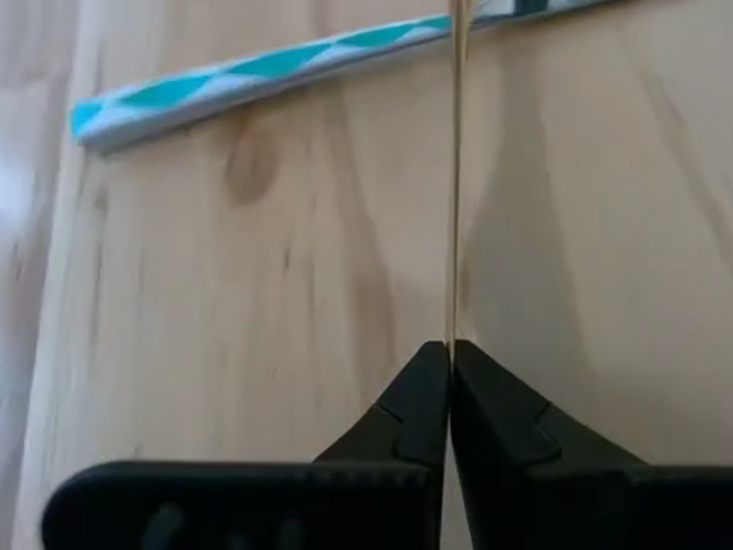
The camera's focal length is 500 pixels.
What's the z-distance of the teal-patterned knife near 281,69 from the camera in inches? 5.7in
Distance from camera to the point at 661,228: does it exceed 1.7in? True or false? true
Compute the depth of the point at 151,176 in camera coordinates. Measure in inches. 6.0in
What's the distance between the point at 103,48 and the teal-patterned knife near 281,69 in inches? 3.0in
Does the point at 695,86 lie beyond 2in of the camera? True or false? true
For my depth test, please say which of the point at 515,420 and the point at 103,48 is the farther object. the point at 103,48
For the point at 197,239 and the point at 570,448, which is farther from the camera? the point at 197,239
